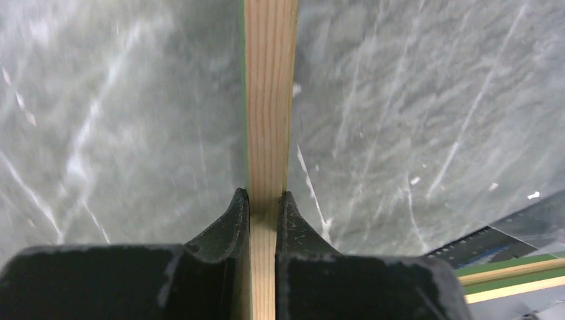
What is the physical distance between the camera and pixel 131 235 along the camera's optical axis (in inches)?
7.32

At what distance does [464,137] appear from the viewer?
22.5 centimetres

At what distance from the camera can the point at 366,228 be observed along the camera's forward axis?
0.260 metres

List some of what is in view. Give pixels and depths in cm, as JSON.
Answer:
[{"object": "wooden strip", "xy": [270, 99], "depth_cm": 10.4}]

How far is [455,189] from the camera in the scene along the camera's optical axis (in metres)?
0.264

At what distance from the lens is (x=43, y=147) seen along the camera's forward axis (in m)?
0.138

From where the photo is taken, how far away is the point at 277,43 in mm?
94

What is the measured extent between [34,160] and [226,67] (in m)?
0.105

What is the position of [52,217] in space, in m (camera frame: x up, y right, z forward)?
(-0.031, -0.130, 0.161)

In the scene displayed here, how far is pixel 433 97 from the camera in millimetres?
190

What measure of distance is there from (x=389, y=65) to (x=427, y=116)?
0.185ft

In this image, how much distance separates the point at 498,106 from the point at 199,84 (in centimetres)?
21.7

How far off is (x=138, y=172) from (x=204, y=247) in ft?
0.342

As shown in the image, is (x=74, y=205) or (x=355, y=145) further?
(x=355, y=145)

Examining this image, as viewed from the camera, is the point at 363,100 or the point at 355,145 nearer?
the point at 363,100

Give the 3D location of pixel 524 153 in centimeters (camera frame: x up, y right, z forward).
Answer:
(0.7, 22.5, 26.3)

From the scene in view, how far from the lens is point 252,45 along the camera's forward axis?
9.4cm
